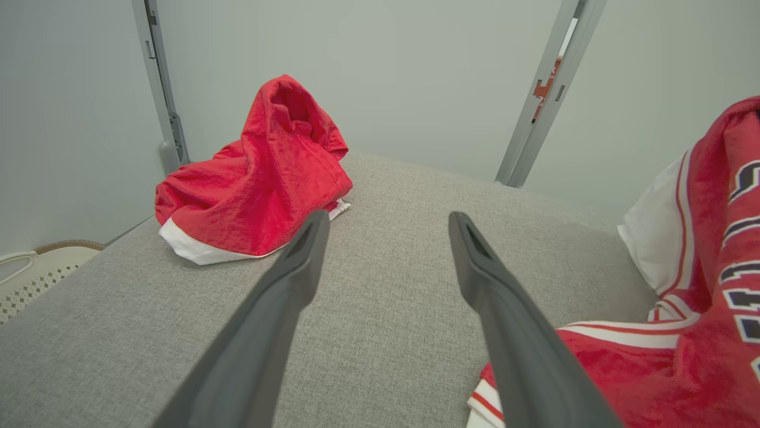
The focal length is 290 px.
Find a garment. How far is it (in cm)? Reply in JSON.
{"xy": [238, 198], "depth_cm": 23.6}
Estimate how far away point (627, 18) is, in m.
0.542
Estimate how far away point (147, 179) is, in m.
0.644
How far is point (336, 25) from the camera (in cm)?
66.2
